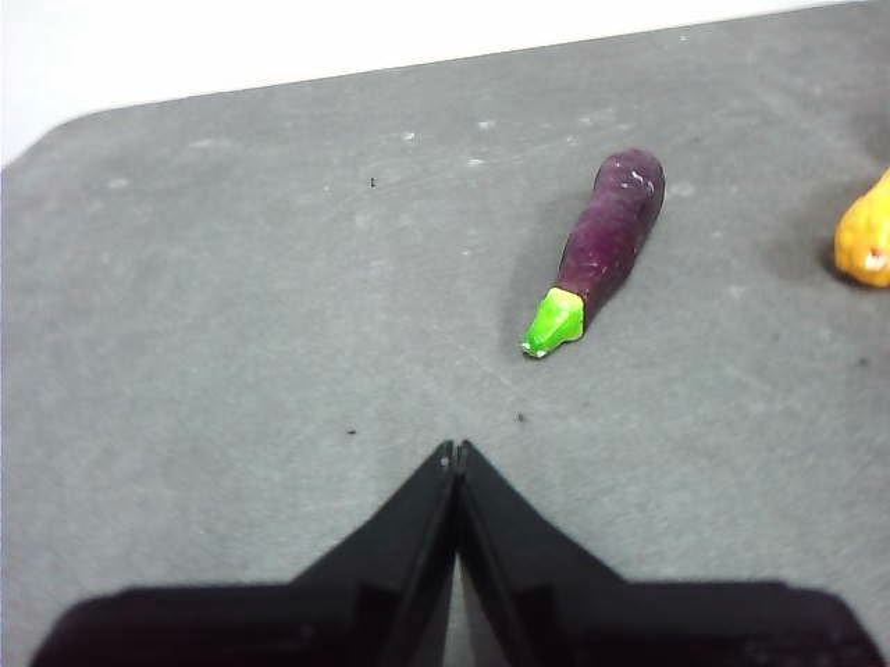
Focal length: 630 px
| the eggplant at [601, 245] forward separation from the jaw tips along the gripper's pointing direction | 0.194 metres |
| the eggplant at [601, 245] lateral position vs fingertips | 0.072 metres to the right |
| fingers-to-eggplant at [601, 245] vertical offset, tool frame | 0.004 metres up |
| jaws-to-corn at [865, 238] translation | 0.190 metres to the right / 0.010 metres up / 0.177 metres forward |
